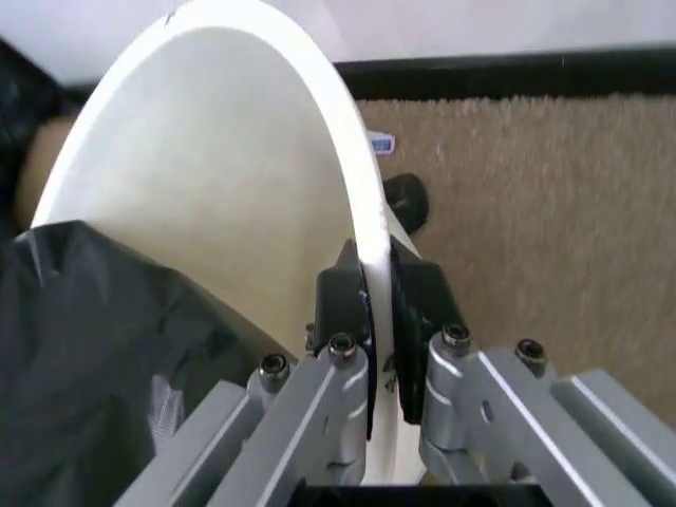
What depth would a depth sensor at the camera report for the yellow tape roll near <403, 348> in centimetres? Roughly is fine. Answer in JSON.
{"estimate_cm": null}

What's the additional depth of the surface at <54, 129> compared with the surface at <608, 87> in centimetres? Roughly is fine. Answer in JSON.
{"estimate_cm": 33}

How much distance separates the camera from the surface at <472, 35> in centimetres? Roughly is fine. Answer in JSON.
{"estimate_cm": 34}

